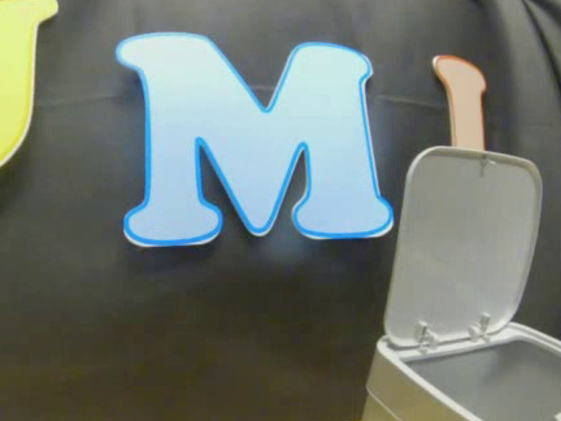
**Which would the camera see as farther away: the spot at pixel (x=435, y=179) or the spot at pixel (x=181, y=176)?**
It's the spot at pixel (x=181, y=176).

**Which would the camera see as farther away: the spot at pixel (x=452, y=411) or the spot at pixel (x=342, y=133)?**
It's the spot at pixel (x=342, y=133).

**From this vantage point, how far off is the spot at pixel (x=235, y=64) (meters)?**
That's 0.577 m.

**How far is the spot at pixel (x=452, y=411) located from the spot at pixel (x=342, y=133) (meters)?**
~0.460 m

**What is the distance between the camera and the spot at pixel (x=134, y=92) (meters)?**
I'd say 0.532 m.

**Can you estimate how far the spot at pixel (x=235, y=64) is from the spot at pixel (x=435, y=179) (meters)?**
Approximately 0.345 m.

